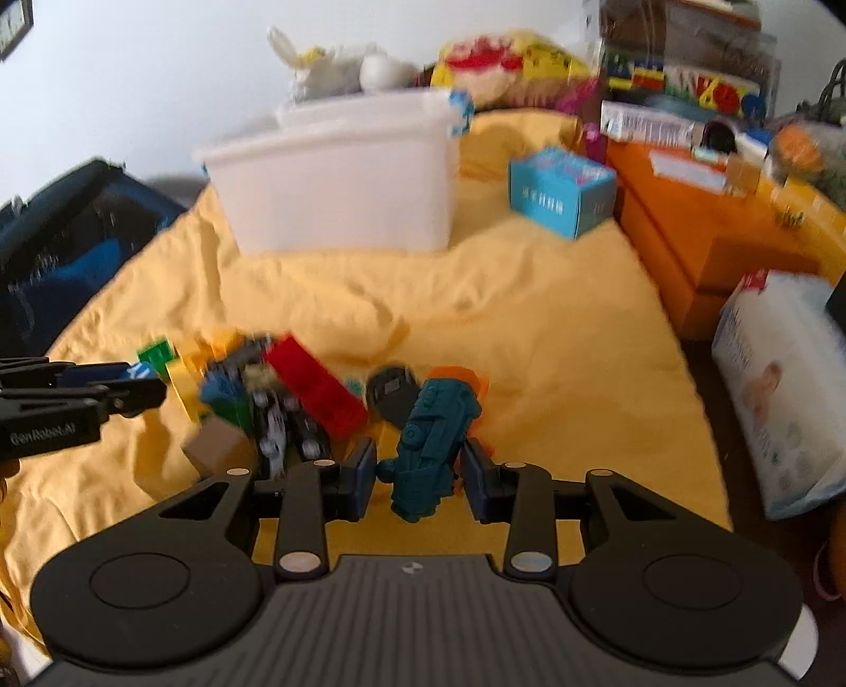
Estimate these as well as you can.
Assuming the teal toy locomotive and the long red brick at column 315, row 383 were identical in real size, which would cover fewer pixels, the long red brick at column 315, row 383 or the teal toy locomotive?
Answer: The long red brick
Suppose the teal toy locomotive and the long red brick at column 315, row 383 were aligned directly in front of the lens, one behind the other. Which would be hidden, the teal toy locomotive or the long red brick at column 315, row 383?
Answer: The long red brick
